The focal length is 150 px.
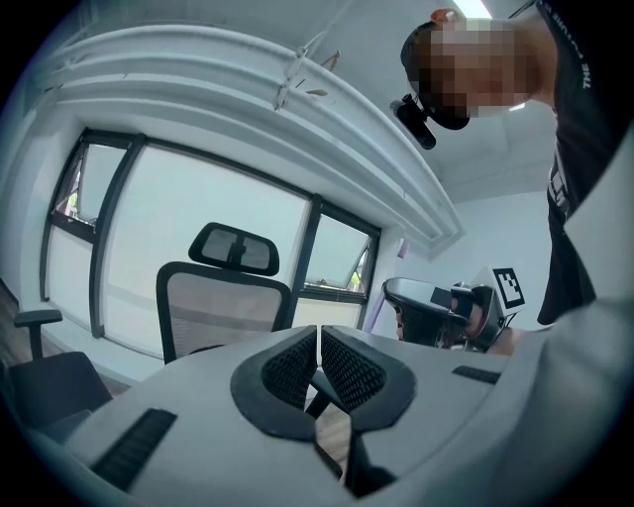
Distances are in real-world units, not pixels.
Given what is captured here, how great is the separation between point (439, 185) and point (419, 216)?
677 mm

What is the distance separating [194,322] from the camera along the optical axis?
0.41 metres

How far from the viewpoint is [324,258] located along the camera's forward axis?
1.61 m

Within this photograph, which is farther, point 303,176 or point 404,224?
point 404,224

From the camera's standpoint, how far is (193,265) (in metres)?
0.45

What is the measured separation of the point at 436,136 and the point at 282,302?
2896 mm

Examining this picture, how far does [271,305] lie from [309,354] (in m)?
0.60

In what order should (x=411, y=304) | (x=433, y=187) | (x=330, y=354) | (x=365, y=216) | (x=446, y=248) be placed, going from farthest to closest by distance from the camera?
(x=446, y=248), (x=365, y=216), (x=433, y=187), (x=411, y=304), (x=330, y=354)

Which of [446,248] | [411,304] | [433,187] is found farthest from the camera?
[446,248]

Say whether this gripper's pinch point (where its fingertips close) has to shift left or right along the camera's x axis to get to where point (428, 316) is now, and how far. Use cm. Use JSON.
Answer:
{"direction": "right", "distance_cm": 12.3}

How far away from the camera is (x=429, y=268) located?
2.04 meters

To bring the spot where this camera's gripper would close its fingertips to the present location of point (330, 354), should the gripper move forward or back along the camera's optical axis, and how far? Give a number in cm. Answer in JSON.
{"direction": "back", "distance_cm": 1.8}

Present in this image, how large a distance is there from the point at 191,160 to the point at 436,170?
340.3 cm

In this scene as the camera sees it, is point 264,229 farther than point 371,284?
No

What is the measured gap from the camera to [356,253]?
182.1 cm

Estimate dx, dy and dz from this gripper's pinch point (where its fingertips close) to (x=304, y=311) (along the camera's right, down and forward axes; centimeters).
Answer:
(-13.7, 50.3, 125.6)

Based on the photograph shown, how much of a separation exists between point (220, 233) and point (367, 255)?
1661 millimetres

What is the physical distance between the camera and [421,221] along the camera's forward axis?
1.79m

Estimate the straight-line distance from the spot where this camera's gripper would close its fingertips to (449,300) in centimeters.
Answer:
13.7

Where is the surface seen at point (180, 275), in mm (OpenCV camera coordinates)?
(-487, 80, 417)

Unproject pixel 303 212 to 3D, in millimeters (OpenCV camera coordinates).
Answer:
(-139, -391, 1395)

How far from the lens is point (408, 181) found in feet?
3.77

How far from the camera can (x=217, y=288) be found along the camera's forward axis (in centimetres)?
50.5

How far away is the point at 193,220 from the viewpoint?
95.4cm

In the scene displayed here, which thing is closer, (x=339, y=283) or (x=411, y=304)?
(x=411, y=304)

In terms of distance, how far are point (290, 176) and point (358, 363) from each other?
52.22 inches

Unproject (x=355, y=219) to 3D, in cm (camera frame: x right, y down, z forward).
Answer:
(41.3, -37.9, 161.9)
